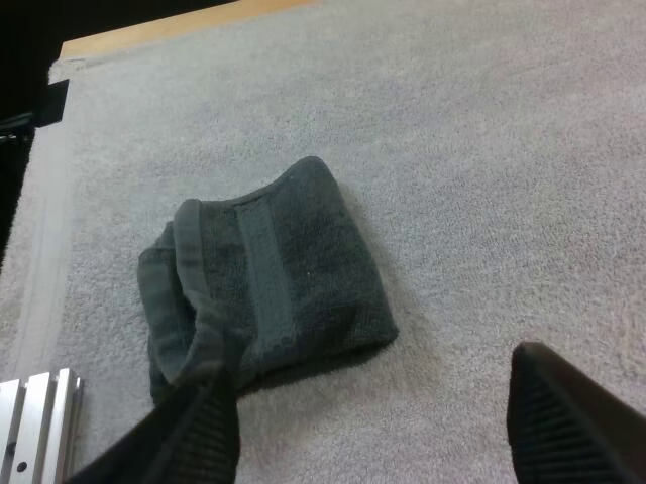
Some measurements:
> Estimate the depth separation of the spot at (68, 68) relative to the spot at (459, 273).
25.0 centimeters
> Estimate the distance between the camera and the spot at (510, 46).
53.0 centimeters
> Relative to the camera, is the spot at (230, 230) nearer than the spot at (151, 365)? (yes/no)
No
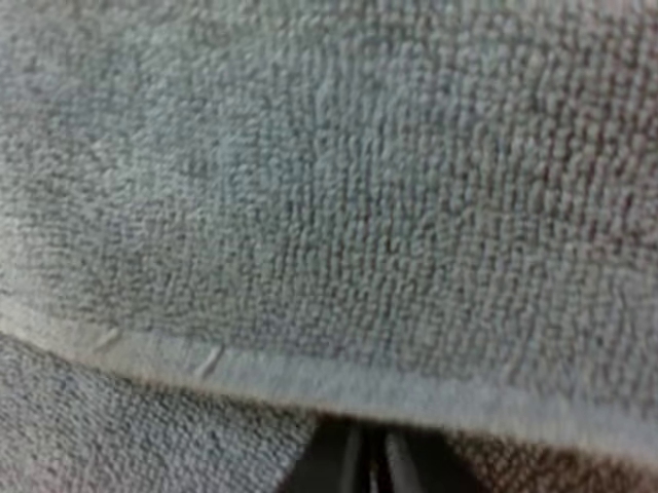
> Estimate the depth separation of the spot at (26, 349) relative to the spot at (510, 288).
3.1 centimeters
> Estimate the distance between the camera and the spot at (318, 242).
10.2 centimeters
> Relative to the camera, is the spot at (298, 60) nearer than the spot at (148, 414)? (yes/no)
Yes
